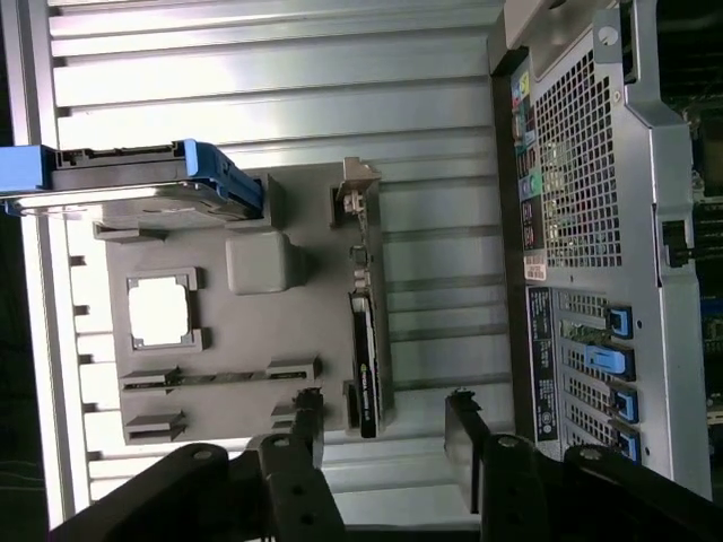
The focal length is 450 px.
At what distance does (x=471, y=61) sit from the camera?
1.143 ft

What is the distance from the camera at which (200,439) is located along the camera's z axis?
353 mm

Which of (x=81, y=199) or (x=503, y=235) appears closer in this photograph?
(x=81, y=199)

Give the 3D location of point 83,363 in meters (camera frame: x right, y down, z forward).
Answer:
(-0.228, 0.071, 0.362)

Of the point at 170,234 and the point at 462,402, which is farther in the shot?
the point at 170,234

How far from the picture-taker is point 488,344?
1.166 feet

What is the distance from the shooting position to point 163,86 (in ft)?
1.163

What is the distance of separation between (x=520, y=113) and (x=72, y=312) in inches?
15.05

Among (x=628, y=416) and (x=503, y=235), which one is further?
(x=503, y=235)

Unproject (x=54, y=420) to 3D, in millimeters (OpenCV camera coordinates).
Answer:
(-249, 118, 359)

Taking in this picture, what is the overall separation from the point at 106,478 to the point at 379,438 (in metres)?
0.228

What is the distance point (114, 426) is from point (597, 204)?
0.385 metres

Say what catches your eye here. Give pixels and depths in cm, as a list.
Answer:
- gpu (364, 343): 27.5 cm
- holder (259, 334): 35.1 cm

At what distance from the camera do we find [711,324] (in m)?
0.336

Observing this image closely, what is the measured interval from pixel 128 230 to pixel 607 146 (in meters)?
0.302

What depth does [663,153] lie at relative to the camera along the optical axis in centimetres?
18.4

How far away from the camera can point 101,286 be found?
35.8 centimetres

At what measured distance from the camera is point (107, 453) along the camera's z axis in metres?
0.364
